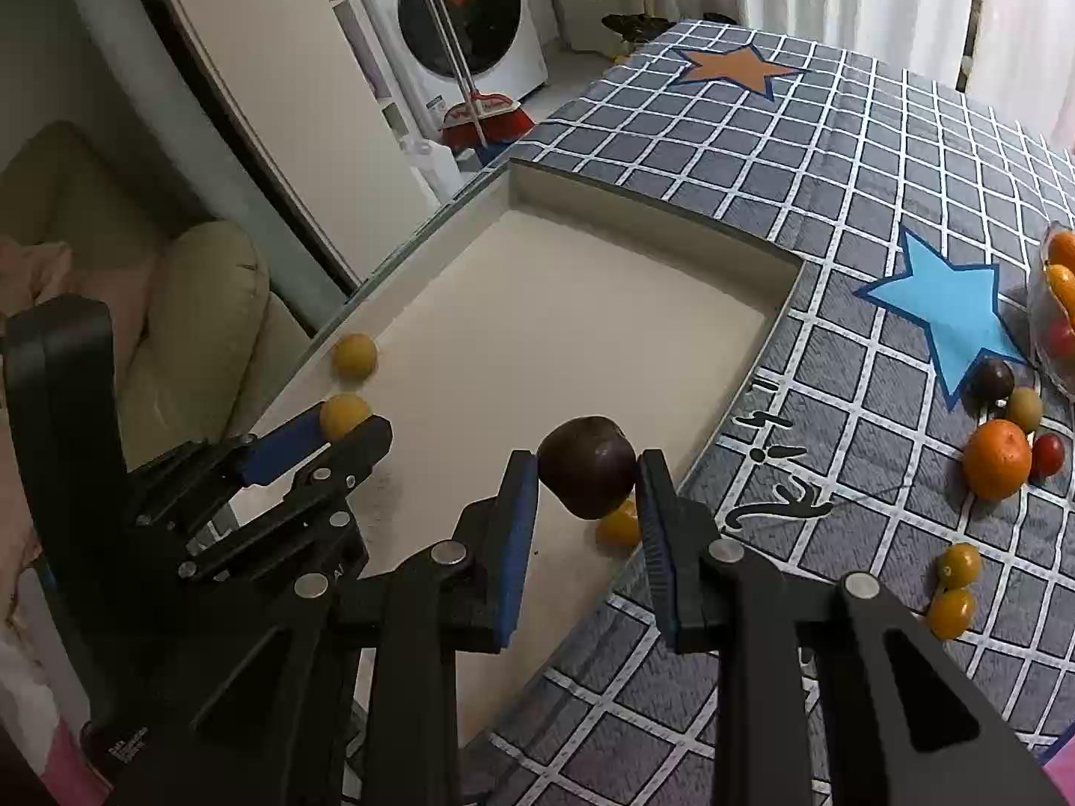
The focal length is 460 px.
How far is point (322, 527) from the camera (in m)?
0.117
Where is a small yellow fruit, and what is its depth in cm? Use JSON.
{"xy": [343, 411], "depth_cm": 17.6}
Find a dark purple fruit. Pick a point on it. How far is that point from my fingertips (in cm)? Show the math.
Where the fingertips would meet: at (588, 477), depth ≈ 12.9 cm
Dark purple fruit: at (585, 461), depth ≈ 11.7 cm
Forward = object depth - fingertip depth = 11.7 - 12.9 = -1.2 cm
Right of the fingertips ≈ -0.1 cm
Down from the fingertips ≈ -0.8 cm
Straight-line distance = √(forward² + right² + down²) = √((-1.2)² + (-0.1)² + (-0.8)²) = 1.4 cm
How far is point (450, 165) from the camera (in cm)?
115.6
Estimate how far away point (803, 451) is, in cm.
19.1
